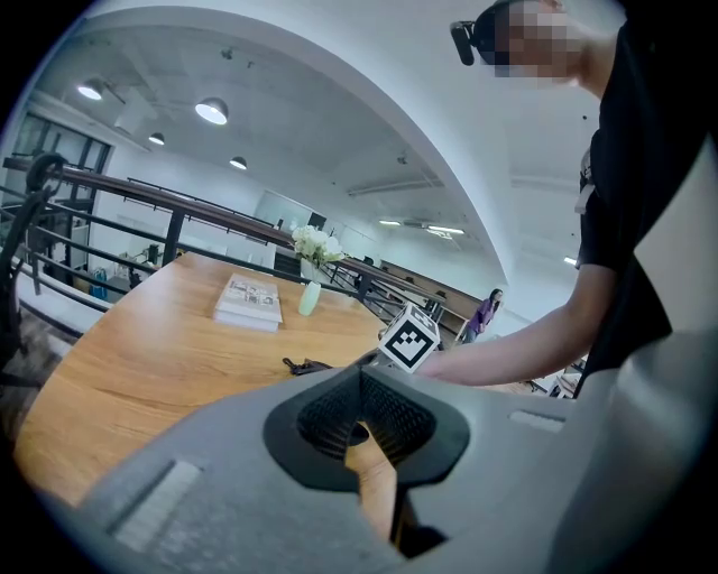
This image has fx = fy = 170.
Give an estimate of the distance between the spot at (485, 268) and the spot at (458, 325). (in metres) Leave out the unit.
2.01

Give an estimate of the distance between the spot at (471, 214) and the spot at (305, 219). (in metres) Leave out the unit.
4.66

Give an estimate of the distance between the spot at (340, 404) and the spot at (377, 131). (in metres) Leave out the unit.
3.92

